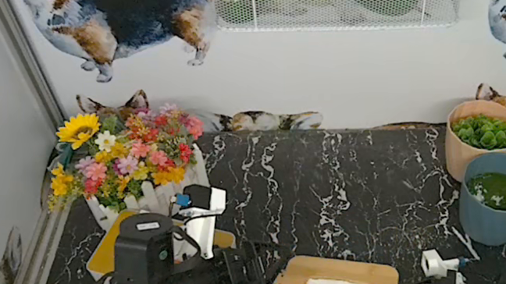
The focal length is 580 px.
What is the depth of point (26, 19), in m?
1.055
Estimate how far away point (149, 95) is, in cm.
120.4
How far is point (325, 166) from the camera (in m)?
1.188
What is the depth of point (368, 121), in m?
1.277
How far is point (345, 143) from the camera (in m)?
1.228
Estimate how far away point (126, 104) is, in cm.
121.9
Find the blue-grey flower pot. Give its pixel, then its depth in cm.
(495, 204), 103.1 cm
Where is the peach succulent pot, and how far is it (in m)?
(472, 128), 1.069 m
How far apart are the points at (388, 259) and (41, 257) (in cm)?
63.5
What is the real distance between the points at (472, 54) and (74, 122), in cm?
74.2
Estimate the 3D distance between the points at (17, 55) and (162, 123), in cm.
30.5
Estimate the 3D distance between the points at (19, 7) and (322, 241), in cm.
68.0
